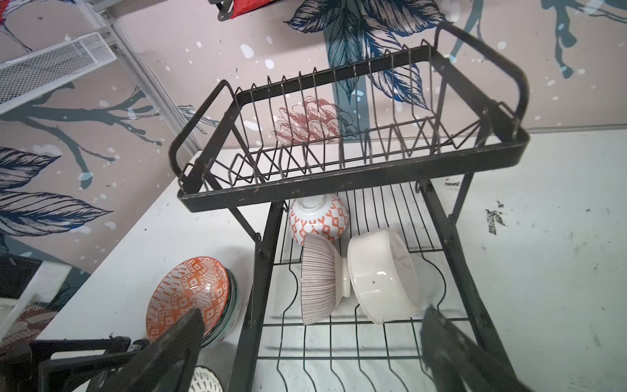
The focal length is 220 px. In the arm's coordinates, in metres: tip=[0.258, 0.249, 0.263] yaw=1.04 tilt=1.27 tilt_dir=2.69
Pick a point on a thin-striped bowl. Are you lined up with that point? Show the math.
Thin-striped bowl: pixel (319, 278)
Where the gripper would land if lowered vertically: (357, 390)
Error right in the image ≈ -0.023 m
Error up in the image ≈ 0.086 m
Image right, in the arm's axes = (cos(yaw), sin(yaw)) = (cos(1.04), sin(1.04)) = (0.506, 0.862)
Image up, in the arm's axes = (-sin(yaw), cos(yaw)) = (-0.862, 0.506)
Move = error right · image right + error up · image up = -0.023 · (0.506, 0.862) + 0.086 · (-0.862, 0.506) = (-0.086, 0.024) m
New position = tip + move = (0.258, 0.249) + (-0.086, 0.024) = (0.172, 0.273) m
Distance to move = √((-0.086)² + 0.024²) = 0.089 m
Lined up (within 0.02 m)? 0.089 ≥ 0.02, so no
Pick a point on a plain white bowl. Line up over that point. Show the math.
Plain white bowl: pixel (380, 274)
Where the gripper would land if lowered vertically: (357, 390)
Error right in the image ≈ 0.046 m
Error up in the image ≈ 0.083 m
Image right, in the arm's axes = (cos(yaw), sin(yaw)) = (cos(1.04), sin(1.04)) = (0.506, 0.862)
Image up, in the arm's axes = (-sin(yaw), cos(yaw)) = (-0.862, 0.506)
Move = error right · image right + error up · image up = 0.046 · (0.506, 0.862) + 0.083 · (-0.862, 0.506) = (-0.048, 0.082) m
New position = tip + move = (0.258, 0.249) + (-0.048, 0.082) = (0.210, 0.331) m
Distance to move = √((-0.048)² + 0.082²) = 0.095 m
Lined up already (within 0.02 m)? 0.095 ≥ 0.02, so no
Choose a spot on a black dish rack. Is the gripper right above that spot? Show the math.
Black dish rack: pixel (338, 176)
Where the gripper would land if lowered vertically: (357, 390)
Error right in the image ≈ 0.020 m (measured parallel to the ground, though from here the point appears left of the landing spot)
Error up in the image ≈ 0.089 m
Image right, in the arm's axes = (cos(yaw), sin(yaw)) = (cos(1.04), sin(1.04)) = (0.506, 0.862)
Image up, in the arm's axes = (-sin(yaw), cos(yaw)) = (-0.862, 0.506)
Move = error right · image right + error up · image up = 0.020 · (0.506, 0.862) + 0.089 · (-0.862, 0.506) = (-0.067, 0.062) m
New position = tip + move = (0.258, 0.249) + (-0.067, 0.062) = (0.191, 0.311) m
Distance to move = √((-0.067)² + 0.062²) = 0.091 m
Lined up (within 0.02 m)? 0.091 ≥ 0.02, so no
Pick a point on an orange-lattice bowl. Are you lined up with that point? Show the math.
Orange-lattice bowl: pixel (319, 217)
Where the gripper would land if lowered vertically: (357, 390)
Error right in the image ≈ -0.027 m
Error up in the image ≈ 0.200 m
Image right, in the arm's axes = (cos(yaw), sin(yaw)) = (cos(1.04), sin(1.04)) = (0.506, 0.862)
Image up, in the arm's axes = (-sin(yaw), cos(yaw)) = (-0.862, 0.506)
Move = error right · image right + error up · image up = -0.027 · (0.506, 0.862) + 0.200 · (-0.862, 0.506) = (-0.186, 0.078) m
New position = tip + move = (0.258, 0.249) + (-0.186, 0.078) = (0.072, 0.327) m
Distance to move = √((-0.186)² + 0.078²) = 0.202 m
Lined up (within 0.02 m)? 0.202 ≥ 0.02, so no
